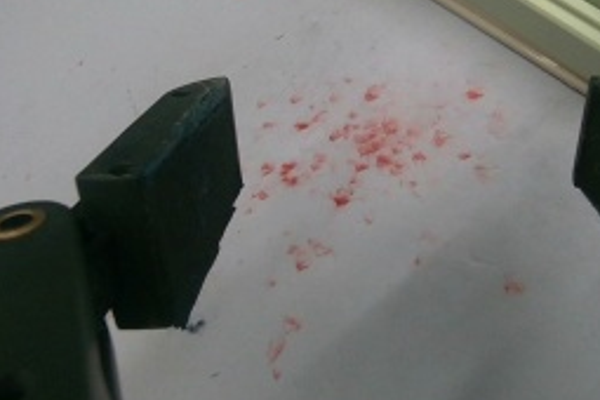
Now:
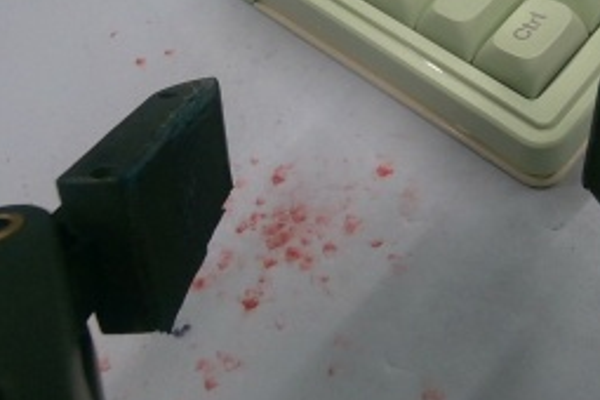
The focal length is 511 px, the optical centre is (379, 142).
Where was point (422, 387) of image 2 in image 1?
[505, 278]
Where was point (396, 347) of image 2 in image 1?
[481, 243]
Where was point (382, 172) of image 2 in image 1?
[472, 96]
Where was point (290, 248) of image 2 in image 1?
[381, 155]
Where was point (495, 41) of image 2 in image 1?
out of view
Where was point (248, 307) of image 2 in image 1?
[339, 203]
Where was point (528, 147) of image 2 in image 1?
out of view
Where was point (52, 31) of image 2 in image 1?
out of view
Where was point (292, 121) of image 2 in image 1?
[386, 48]
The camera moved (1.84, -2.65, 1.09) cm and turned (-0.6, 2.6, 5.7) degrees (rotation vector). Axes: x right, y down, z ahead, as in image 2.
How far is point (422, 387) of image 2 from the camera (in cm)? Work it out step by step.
In image 1: (505, 278)
Lens distortion: small
Corrected for the turn = (505, 278) rotated by (0.6, -2.6, -5.7) degrees = (493, 259)
Shift in y = 259 - 387 = -128 px
Pixels from centre = 259 - 142 = 117 px
Depth = (focal length * move down - pixels from centre * move ahead) / shift = (511 * (-2.65) - 117 * 1.09) / (-128) = (-1354.15 - 127.53) / (-128) = -1481.68 / (-128) = 11.6 cm
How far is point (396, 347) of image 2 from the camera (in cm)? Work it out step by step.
In image 1: (481, 243)
Lens distortion: small
Corrected for the turn = (481, 243) rotated by (0.6, -2.6, -5.7) degrees = (466, 227)
Shift in y = 227 - 347 = -120 px
Pixels from centre = 227 - 142 = 85 px
Depth = (focal length * move down - pixels from centre * move ahead) / shift = (511 * (-2.65) - 85 * 1.09) / (-120) = (-1354.15 - 92.65) / (-120) = -1446.8 / (-120) = 12.1 cm
